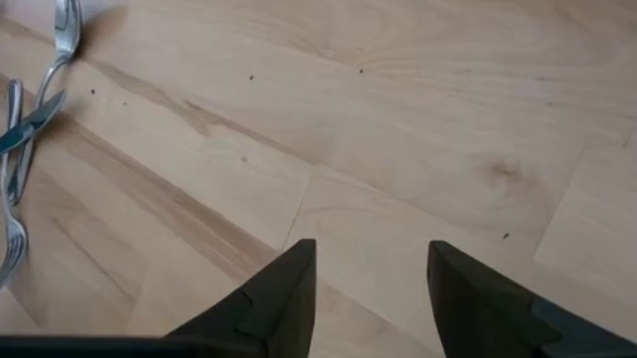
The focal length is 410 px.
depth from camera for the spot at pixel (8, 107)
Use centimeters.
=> 35.9
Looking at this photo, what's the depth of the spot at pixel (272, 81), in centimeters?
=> 21.2
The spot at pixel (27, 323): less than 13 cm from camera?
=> No
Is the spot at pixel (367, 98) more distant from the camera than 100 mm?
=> Yes
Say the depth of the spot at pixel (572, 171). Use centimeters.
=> 13.7
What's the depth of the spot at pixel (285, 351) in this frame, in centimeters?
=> 6.7
